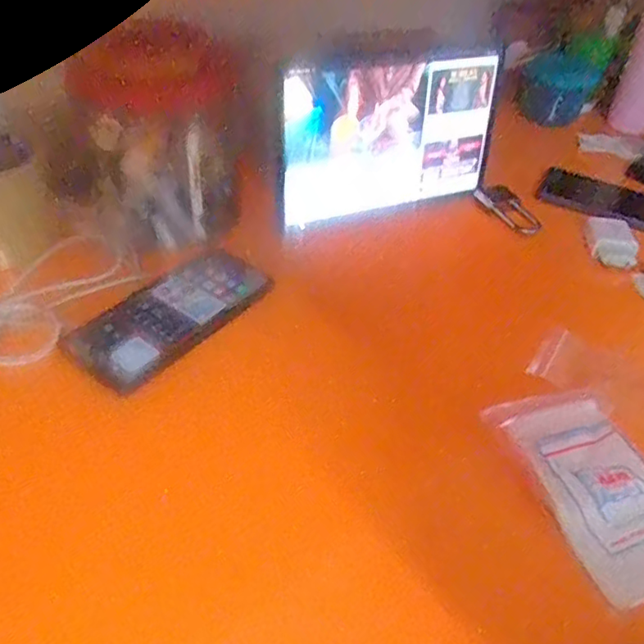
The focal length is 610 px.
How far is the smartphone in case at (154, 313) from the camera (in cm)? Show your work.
Edge pixels: (87, 371), (249, 264)
Actual size: about 16.1 cm
Size in pixels = sqrt((249 - 87)^2 + (371 - 264)^2) = 194 px
Depth = focal length * actual size / size in pixels = 610 * 16.1 / 194 = 50.6 cm
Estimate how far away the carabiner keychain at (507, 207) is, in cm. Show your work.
Edge pixels: (478, 186), (538, 231)
Actual size: about 8.2 cm
Size in pixels = sqrt((538 - 478)^2 + (231 - 186)^2) = 75 px
Depth = focal length * actual size / size in pixels = 610 * 8.2 / 75 = 66.7 cm
